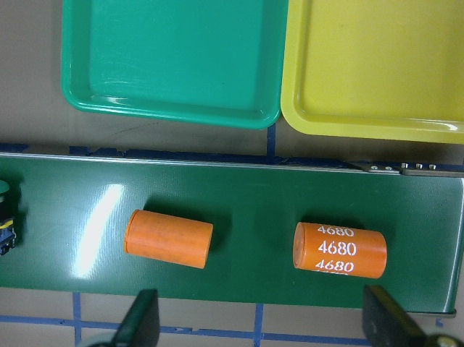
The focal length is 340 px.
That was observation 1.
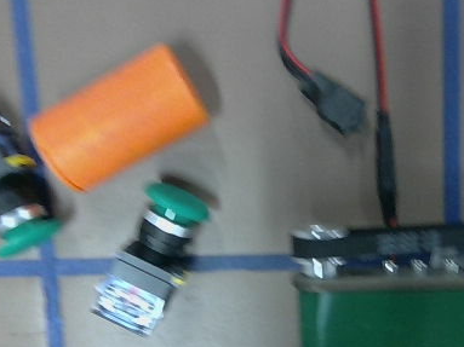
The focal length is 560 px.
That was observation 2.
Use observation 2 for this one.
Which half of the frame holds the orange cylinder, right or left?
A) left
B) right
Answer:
A)
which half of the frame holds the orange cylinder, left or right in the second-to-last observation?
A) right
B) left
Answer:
A)
